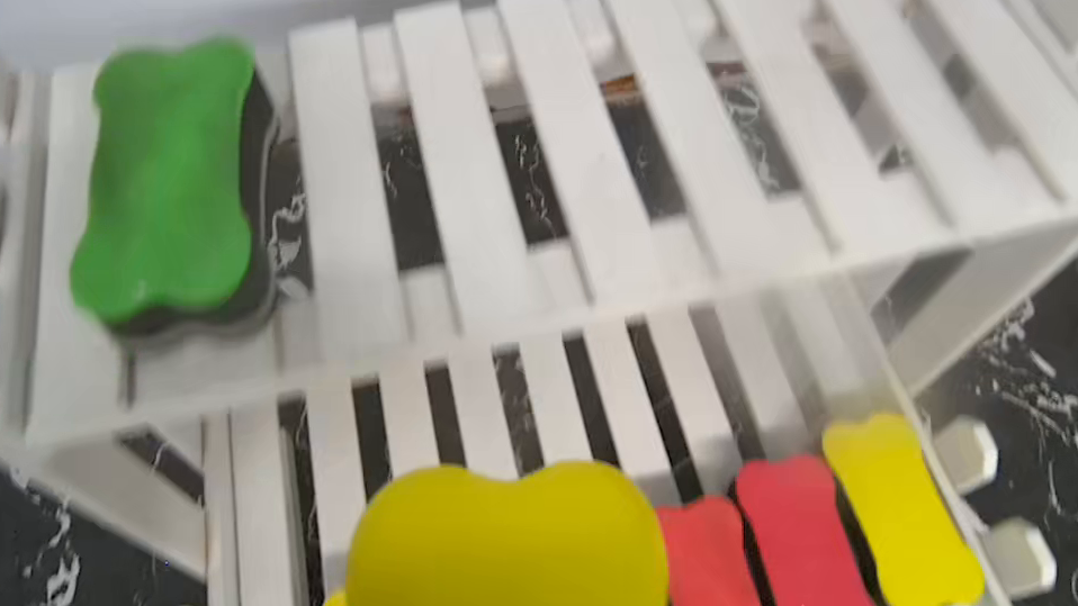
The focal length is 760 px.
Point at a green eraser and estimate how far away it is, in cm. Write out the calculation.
Position in the image: (172, 269)
Opposite edges: (90, 187), (263, 188)
Size in the image = √((263 − 90)² + (188 − 187)²) = 173 px
True size ≈ 3.6 cm
Depth = focal length × true size / size in the image = 760 × 3.6 / 173 = 15.8 cm
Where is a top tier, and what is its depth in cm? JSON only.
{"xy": [937, 115], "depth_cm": 19.8}
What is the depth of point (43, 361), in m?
0.167
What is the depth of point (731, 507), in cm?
27.9
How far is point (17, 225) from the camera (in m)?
0.182
